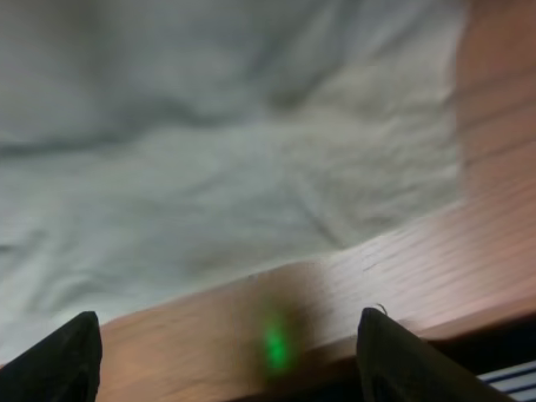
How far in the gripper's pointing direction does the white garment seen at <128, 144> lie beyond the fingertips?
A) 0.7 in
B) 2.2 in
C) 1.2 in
B
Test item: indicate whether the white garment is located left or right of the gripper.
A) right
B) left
B
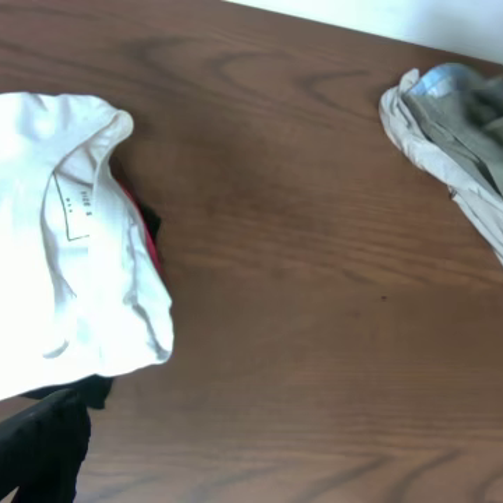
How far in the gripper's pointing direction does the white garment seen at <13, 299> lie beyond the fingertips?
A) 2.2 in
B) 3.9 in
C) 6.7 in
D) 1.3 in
C
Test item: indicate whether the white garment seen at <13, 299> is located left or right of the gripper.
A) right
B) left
B
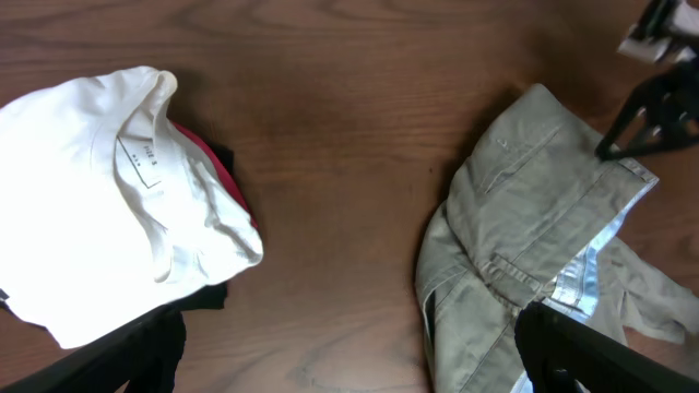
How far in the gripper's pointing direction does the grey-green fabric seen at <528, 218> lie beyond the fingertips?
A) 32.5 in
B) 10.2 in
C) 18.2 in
B
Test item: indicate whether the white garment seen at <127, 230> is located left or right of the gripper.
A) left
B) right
A
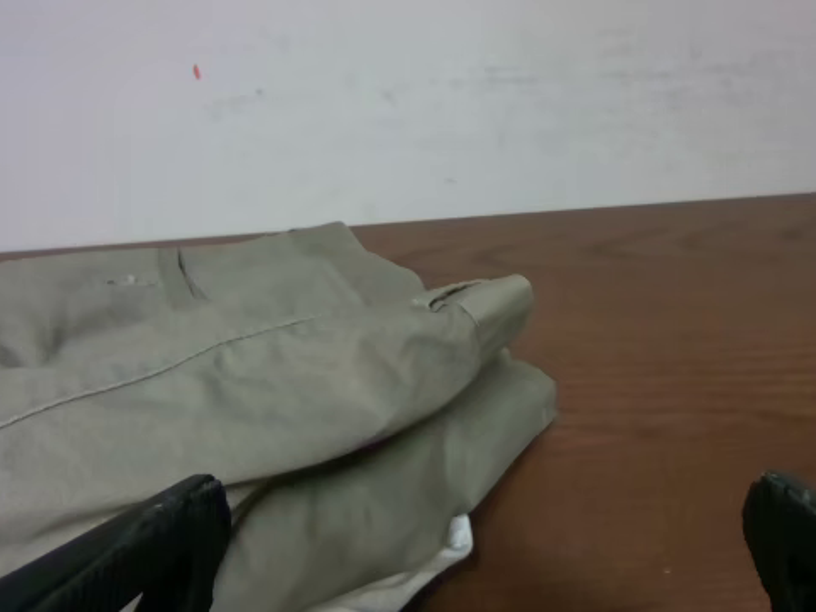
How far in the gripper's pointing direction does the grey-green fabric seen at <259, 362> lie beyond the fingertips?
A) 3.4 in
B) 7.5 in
A
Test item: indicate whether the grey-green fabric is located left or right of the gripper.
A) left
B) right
A
